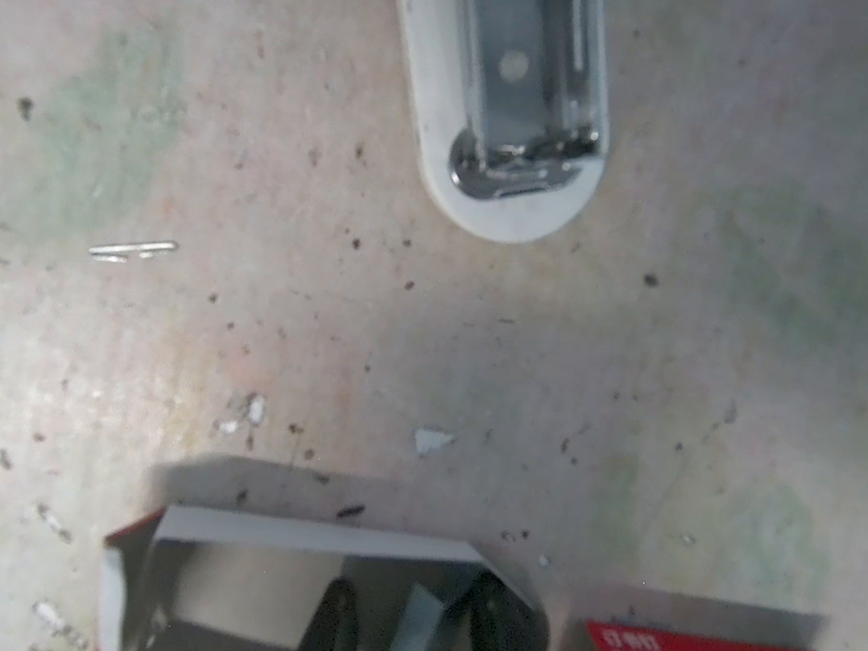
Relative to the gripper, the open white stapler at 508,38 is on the right.
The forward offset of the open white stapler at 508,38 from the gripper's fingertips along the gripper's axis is 1.2 cm.
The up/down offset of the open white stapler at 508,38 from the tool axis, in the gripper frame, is 8.3 cm up.
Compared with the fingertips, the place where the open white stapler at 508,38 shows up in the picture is higher.
